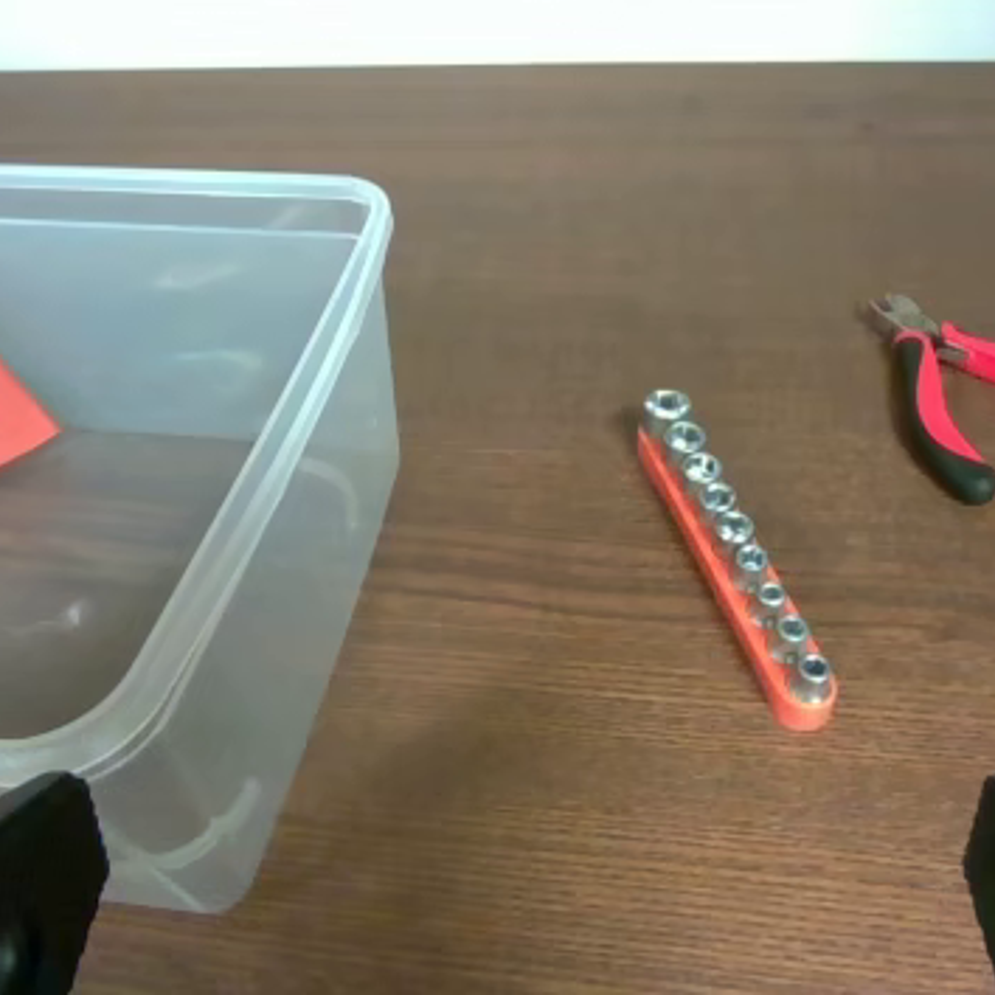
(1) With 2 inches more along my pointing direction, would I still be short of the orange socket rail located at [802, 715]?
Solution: yes
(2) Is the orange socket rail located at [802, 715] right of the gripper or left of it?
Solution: right
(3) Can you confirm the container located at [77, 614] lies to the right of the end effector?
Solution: no
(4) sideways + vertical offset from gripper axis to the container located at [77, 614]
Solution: 0.141 meters left, 0.084 meters down
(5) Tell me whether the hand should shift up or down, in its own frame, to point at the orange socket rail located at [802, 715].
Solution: down
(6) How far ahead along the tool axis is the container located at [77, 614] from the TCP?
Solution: about 0.170 meters
